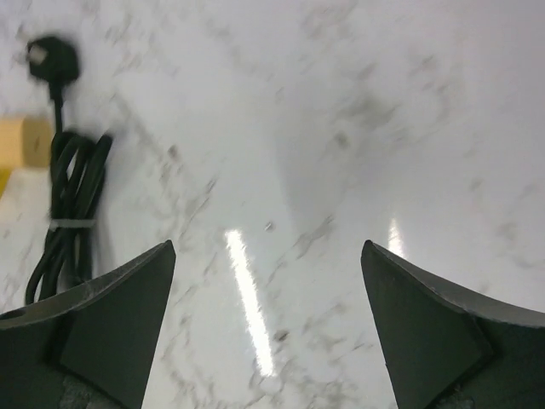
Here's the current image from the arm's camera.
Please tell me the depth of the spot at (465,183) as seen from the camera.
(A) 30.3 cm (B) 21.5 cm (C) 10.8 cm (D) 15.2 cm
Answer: B
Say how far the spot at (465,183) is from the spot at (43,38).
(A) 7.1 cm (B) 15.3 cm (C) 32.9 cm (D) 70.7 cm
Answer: C
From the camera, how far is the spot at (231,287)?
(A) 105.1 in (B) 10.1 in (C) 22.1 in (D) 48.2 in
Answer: B
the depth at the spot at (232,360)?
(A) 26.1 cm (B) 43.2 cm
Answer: A
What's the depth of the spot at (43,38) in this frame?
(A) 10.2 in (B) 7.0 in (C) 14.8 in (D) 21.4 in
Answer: A
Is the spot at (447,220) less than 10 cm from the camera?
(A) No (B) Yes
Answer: A
